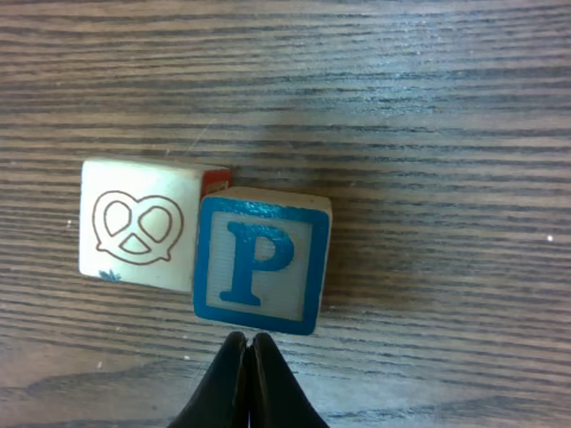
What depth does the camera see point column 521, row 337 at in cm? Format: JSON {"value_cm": 11.4}
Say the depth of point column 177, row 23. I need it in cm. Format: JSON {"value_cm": 11.1}
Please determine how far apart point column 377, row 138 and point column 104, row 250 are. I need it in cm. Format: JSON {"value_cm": 7.8}
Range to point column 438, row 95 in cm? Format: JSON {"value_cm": 10.8}
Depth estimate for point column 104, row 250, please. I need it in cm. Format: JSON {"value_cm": 9.0}
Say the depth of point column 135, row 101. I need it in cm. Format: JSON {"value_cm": 11.5}
